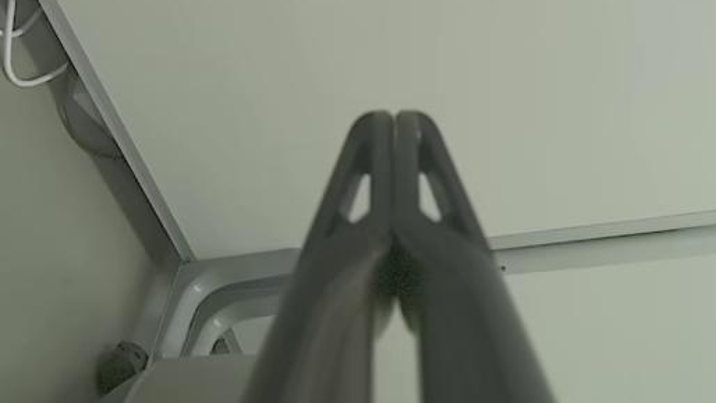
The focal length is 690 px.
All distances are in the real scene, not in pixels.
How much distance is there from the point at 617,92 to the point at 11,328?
2.277ft

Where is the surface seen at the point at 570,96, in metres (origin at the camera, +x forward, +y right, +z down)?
(0.748, 0.241, -0.117)

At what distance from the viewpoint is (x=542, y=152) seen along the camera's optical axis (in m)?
0.807

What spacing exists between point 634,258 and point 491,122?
0.973 feet

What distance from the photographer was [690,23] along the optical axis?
26.38 inches

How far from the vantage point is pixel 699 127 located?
2.490 ft

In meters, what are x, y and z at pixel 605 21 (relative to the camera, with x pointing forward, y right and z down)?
(0.679, 0.261, -0.187)

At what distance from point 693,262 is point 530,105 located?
341 mm

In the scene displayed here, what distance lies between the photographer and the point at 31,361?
2.560ft

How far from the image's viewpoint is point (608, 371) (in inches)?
42.00

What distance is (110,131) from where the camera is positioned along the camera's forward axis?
920 millimetres

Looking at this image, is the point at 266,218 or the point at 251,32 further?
the point at 266,218

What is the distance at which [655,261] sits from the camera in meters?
0.900

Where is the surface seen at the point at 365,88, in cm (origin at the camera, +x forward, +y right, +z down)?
(76.7, 1.0, -12.8)

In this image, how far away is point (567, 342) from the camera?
102.9 centimetres

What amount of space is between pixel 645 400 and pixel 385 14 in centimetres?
77.9

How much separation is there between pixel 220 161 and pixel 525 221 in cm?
39.6

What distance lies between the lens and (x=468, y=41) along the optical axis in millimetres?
712

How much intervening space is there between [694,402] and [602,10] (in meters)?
0.720
